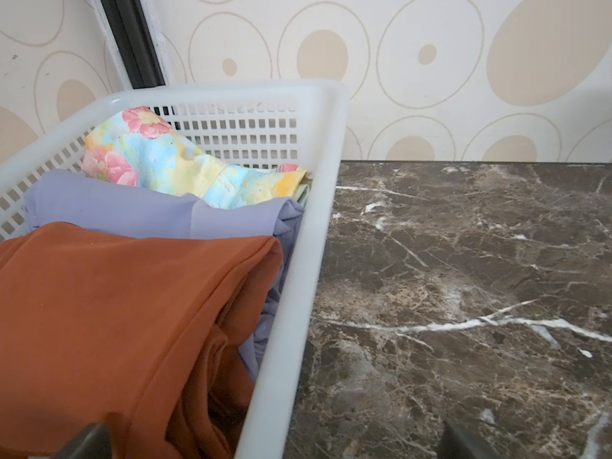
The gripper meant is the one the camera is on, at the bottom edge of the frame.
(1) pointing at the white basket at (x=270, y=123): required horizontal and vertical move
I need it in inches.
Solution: 0.1 to the left / 1.9 up
